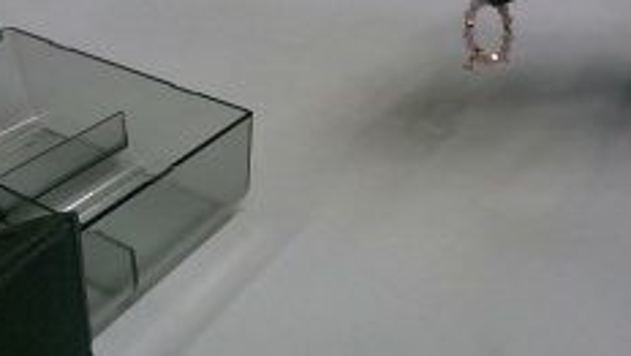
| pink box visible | False |
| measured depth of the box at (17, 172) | 22.8 cm |
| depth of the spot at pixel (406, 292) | 20.6 cm |
